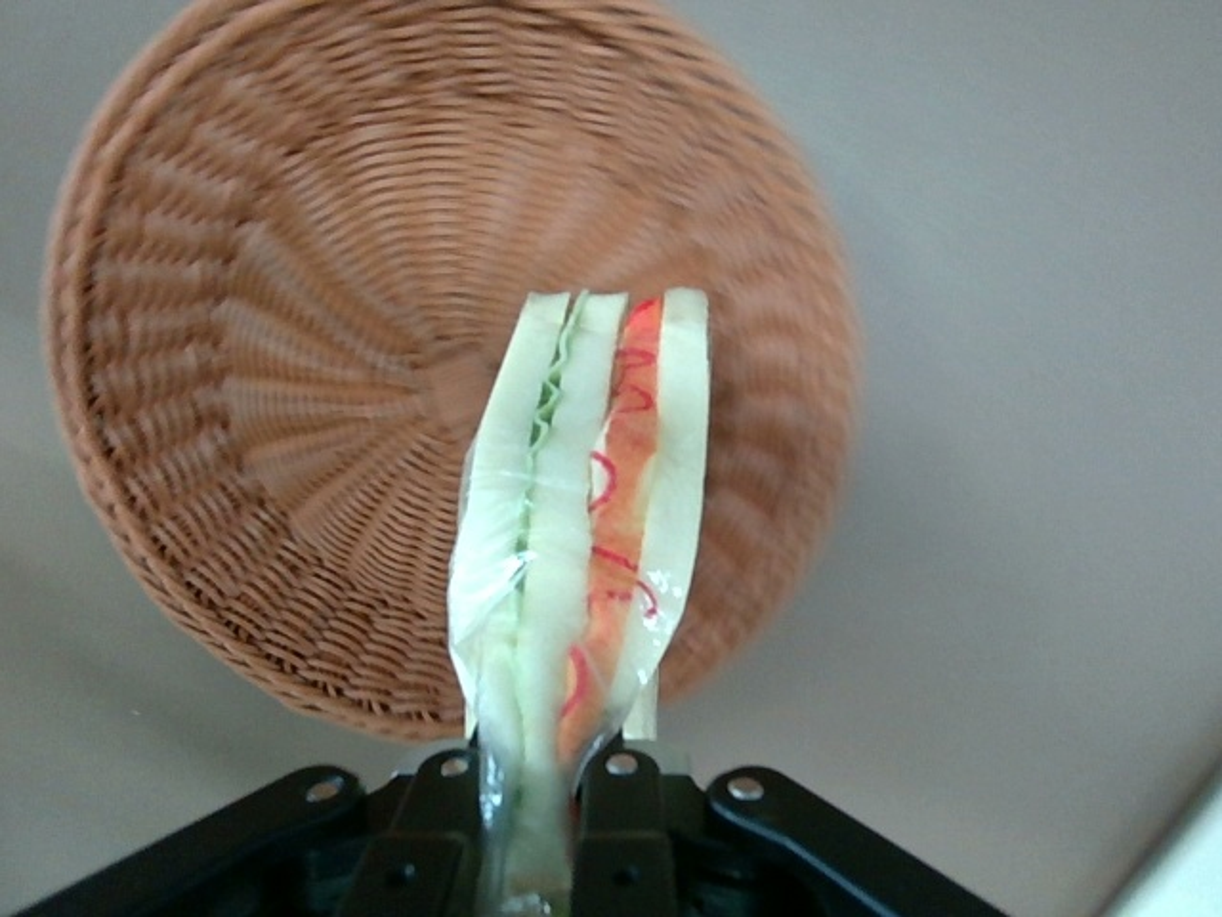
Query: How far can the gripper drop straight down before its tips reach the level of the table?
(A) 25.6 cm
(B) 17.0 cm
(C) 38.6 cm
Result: B
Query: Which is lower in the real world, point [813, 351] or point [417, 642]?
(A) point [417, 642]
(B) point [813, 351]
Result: A
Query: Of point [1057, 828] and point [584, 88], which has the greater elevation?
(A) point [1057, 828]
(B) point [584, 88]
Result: B
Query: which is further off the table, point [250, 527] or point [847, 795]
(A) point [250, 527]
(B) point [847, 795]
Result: A
